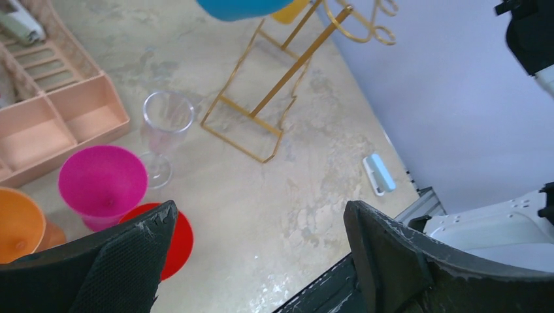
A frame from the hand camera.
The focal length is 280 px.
Do you need to move left to be aligned with the red cup @ column 181, row 244?
yes
What is the Euclidean distance from the gripper fingertips to the orange cup @ column 29, row 234, in meters? Reply in plain English.
Around 0.356 m to the orange cup @ column 29, row 234.
i need the depth for the red cup @ column 181, row 244
Give it in meters. Reply in plain English.
0.317 m.
